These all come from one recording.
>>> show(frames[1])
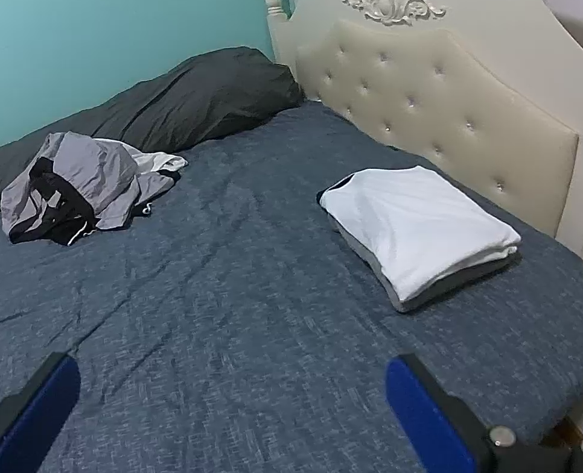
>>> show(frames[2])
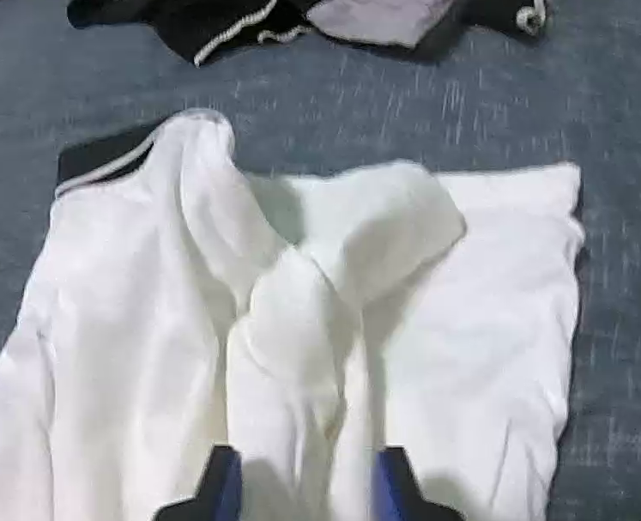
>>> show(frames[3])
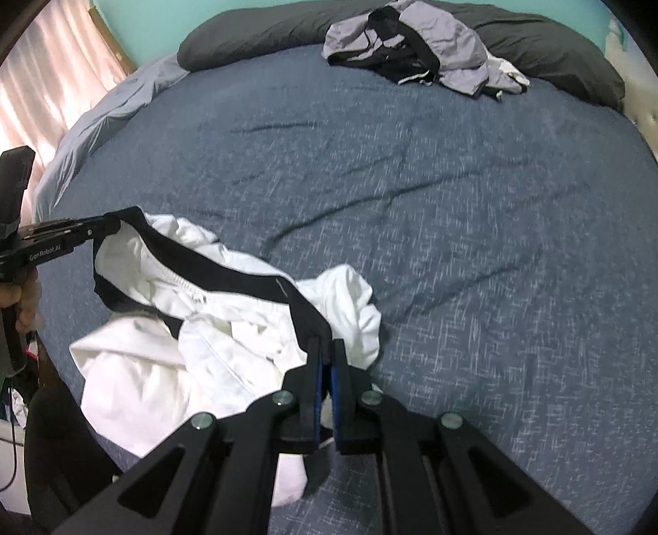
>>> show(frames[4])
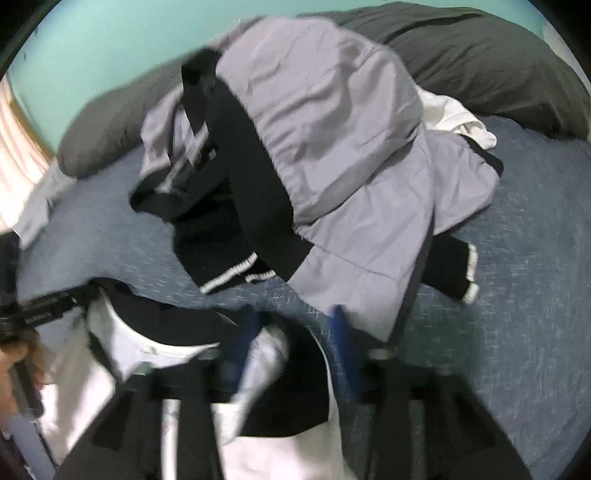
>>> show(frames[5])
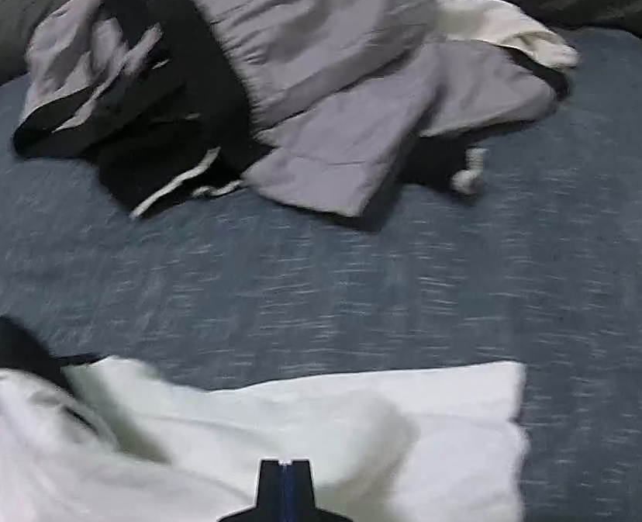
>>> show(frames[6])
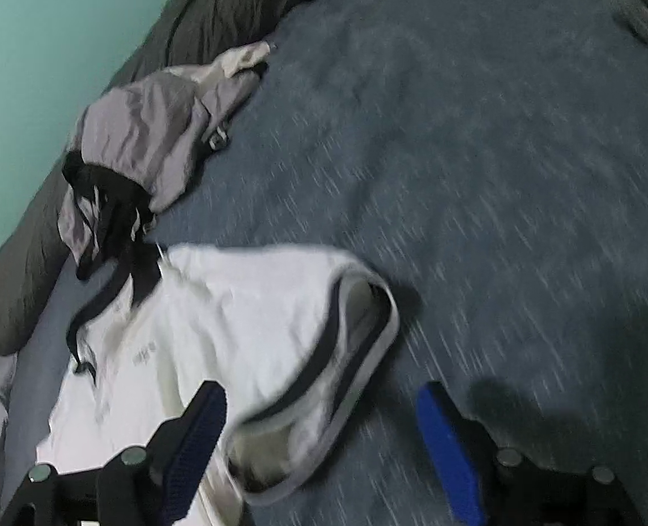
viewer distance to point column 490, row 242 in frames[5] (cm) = 26.2
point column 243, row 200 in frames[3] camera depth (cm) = 32.1
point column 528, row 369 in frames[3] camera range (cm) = 16.9
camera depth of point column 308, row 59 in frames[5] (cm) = 32.6
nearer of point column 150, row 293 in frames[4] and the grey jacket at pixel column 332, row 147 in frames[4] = grey jacket at pixel column 332, row 147 in frames[4]
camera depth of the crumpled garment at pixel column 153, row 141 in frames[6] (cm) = 48.3
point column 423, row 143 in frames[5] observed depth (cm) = 30.4
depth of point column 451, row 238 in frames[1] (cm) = 52.6
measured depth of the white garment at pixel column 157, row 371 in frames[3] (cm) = 16.0
